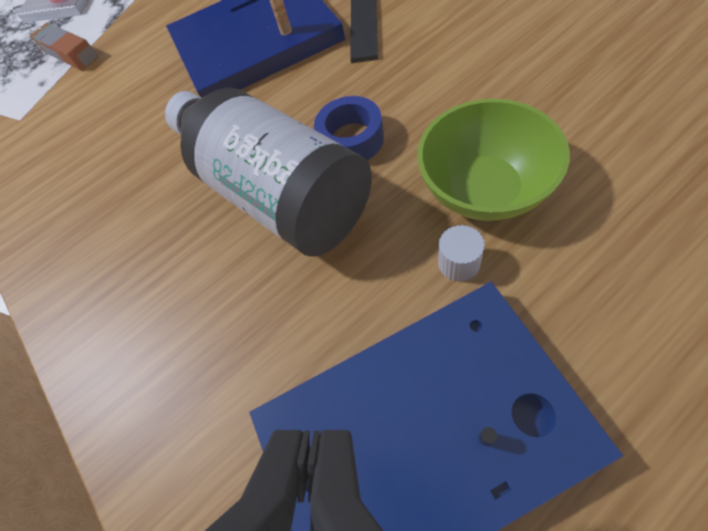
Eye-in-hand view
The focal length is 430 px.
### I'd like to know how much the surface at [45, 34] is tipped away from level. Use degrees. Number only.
1

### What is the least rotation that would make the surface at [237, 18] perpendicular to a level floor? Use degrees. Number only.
89

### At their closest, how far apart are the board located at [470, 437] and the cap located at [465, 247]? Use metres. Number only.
0.012

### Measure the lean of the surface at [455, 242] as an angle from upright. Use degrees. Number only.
90

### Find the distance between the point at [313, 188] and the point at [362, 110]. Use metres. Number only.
0.114

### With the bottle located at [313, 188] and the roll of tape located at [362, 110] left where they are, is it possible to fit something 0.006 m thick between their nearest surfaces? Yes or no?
Yes.

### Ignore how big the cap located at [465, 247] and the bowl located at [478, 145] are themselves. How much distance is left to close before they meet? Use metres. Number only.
0.006

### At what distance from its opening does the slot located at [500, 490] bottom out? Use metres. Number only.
0.005

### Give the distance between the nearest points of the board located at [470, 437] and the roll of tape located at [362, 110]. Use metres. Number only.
0.126

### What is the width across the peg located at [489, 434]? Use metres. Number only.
0.006

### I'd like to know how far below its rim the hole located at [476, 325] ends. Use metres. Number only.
0.005

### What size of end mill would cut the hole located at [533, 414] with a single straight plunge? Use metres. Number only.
0.019

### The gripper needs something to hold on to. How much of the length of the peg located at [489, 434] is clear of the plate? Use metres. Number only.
0.015

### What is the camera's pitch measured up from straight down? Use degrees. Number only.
29

